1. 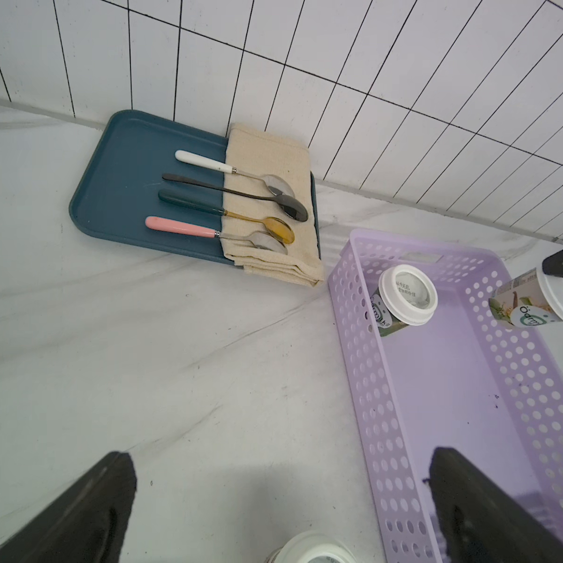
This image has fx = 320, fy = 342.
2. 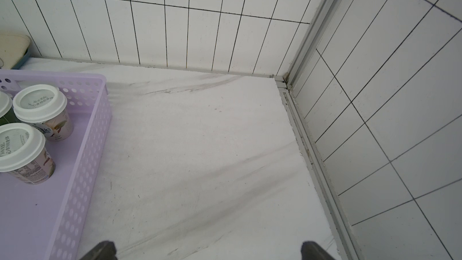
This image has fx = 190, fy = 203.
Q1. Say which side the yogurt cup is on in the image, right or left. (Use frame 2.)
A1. Left.

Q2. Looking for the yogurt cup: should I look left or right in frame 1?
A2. Right.

